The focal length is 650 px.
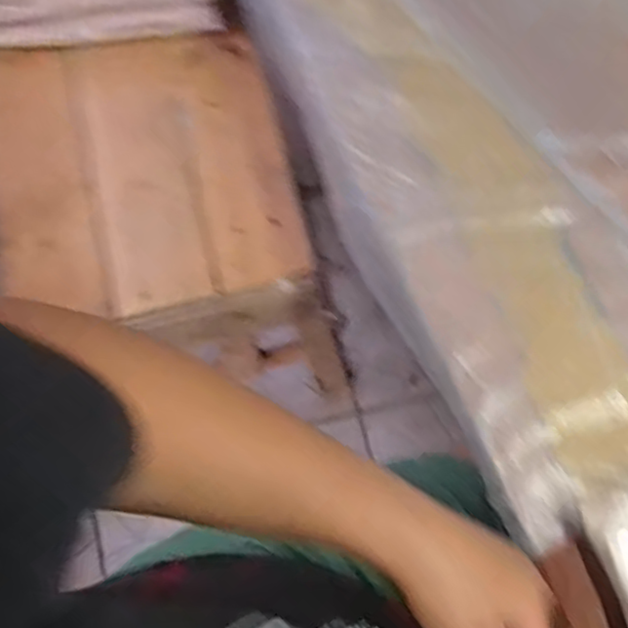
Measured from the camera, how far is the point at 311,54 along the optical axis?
1.752 ft

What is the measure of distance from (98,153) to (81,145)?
2.0 centimetres

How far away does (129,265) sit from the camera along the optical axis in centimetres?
72.4

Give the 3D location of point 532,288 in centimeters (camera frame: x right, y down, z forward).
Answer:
(14.7, -1.7, 41.6)

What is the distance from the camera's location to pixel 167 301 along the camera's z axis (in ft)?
2.299

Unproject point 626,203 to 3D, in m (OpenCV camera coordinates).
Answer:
(0.221, -0.078, 0.435)

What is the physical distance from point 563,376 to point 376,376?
73.3 cm

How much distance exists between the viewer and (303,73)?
534mm

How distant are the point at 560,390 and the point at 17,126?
64.5 centimetres

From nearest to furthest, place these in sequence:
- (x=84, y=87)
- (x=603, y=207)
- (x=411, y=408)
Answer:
(x=603, y=207)
(x=84, y=87)
(x=411, y=408)

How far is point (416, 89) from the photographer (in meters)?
0.500

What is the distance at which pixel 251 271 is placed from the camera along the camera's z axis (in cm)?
69.9

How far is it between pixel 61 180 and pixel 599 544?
2.135 feet

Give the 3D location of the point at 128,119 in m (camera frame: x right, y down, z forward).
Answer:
(-0.173, -0.190, 0.775)

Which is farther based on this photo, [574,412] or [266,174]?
[266,174]

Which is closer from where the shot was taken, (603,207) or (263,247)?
(603,207)

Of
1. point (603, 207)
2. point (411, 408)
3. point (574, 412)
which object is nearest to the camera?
point (574, 412)

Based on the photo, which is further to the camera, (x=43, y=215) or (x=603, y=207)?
(x=43, y=215)

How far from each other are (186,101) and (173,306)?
234 millimetres

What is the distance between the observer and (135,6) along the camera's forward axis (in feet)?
2.677

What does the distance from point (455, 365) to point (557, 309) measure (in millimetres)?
80

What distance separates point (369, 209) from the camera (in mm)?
471

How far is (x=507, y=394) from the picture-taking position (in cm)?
38.2
